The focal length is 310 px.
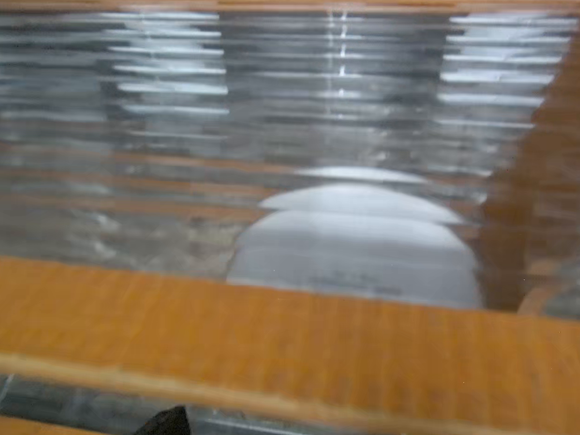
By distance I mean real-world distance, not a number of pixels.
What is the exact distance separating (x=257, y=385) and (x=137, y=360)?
2.2 cm

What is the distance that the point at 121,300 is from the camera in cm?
6.7

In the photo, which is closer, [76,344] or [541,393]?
[541,393]

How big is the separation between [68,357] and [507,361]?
0.249 feet

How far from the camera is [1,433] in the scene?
0.696ft

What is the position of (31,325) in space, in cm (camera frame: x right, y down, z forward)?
(-4.9, 2.0, 6.7)

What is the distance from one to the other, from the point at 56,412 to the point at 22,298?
19.6 cm

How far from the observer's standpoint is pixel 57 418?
0.691ft

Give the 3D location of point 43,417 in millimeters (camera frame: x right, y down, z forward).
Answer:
(-153, 119, 213)

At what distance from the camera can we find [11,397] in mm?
224

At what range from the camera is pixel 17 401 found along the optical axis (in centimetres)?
22.2

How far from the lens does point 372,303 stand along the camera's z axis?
0.057 m

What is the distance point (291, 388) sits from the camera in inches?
1.93

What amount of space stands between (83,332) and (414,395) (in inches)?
2.38

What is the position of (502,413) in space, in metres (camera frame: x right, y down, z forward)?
(0.032, 0.028, 0.041)

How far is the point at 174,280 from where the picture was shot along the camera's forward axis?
0.223ft

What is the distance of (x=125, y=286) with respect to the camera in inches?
2.72

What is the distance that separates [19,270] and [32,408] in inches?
7.98

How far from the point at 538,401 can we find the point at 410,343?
2.0 cm
